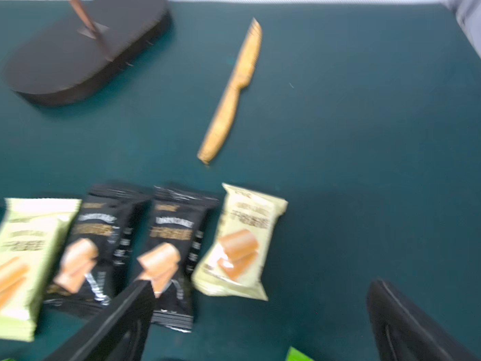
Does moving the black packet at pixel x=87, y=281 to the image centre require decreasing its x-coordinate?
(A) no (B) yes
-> A
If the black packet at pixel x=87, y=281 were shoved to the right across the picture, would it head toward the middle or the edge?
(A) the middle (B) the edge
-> A
